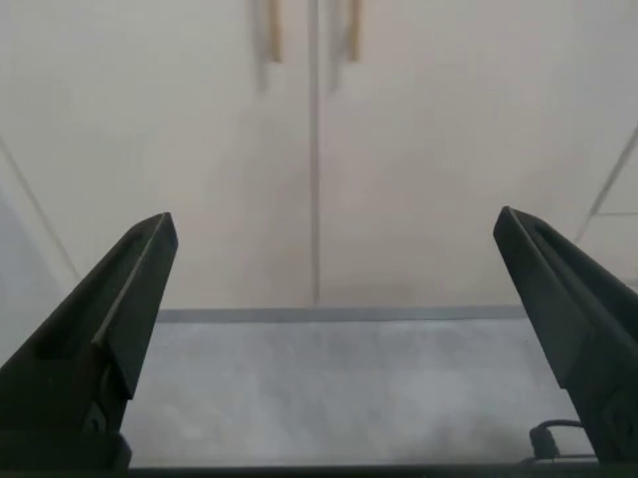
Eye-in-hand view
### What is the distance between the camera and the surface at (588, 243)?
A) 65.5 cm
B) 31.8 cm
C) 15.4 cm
A

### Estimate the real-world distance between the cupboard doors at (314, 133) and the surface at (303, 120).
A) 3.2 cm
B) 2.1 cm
B

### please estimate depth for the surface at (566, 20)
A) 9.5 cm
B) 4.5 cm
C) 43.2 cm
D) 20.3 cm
C

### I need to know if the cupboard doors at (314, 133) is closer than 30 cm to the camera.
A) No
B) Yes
A

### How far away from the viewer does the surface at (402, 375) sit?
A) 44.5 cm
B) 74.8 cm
B

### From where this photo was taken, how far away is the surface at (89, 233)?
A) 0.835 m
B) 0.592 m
B

